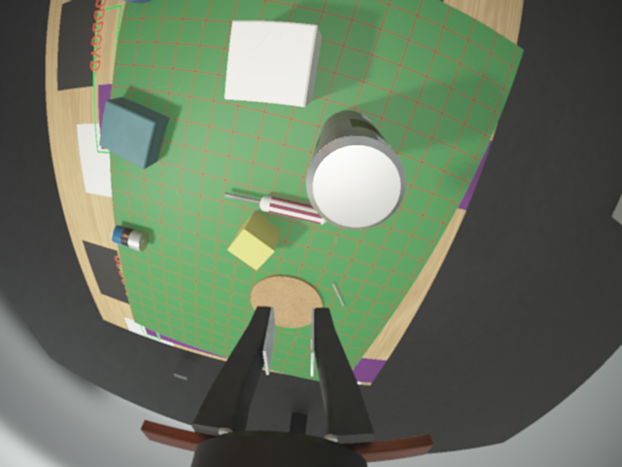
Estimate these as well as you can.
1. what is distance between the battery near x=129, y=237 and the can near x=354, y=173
~31.6 centimetres
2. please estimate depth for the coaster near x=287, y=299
~36.4 centimetres
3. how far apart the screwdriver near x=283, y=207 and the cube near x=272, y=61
~14.5 centimetres
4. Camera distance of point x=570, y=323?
~165.2 centimetres
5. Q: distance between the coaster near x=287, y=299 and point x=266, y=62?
~28.3 centimetres
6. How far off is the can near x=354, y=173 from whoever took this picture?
~13.6 centimetres
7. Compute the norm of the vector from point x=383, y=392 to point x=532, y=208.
~194.9 centimetres
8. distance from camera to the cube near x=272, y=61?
~17.1 centimetres
